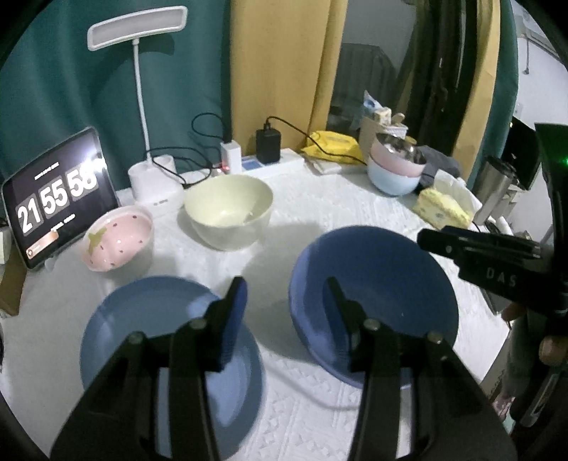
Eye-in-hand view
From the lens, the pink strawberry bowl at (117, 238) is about 10 in away.
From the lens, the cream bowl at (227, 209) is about 13 in away.
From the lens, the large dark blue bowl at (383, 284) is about 9 in away.
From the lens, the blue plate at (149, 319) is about 8 in away.
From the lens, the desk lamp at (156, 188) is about 13 in away.
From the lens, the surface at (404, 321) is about 8 in away.
